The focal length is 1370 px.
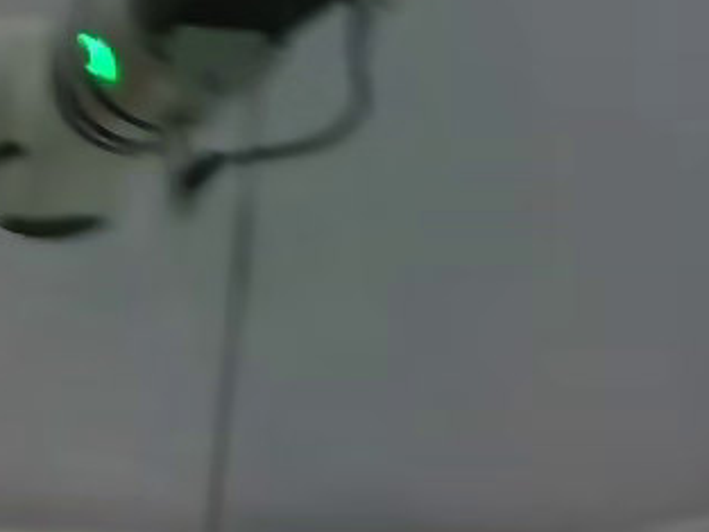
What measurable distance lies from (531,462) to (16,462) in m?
0.323

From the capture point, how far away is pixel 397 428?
862mm

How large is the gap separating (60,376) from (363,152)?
8.73 inches

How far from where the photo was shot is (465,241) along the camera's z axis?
32.67 inches

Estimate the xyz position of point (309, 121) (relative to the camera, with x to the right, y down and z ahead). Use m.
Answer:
(-0.026, -0.083, 0.785)

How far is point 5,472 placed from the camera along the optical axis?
2.657ft

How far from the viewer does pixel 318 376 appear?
0.839 metres

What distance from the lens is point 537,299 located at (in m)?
0.852

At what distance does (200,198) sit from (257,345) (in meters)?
0.101

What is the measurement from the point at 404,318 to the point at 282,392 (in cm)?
8.7

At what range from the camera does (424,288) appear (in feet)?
2.738

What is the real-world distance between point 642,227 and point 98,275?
1.080 ft

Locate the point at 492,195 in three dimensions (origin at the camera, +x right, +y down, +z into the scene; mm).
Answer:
(82, -42, 824)

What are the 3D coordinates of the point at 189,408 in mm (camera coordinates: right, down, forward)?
(-100, 86, 825)

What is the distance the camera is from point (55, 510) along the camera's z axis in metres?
0.824

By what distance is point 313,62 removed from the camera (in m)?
0.775

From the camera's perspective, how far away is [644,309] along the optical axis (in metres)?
0.866

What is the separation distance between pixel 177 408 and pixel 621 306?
281 mm
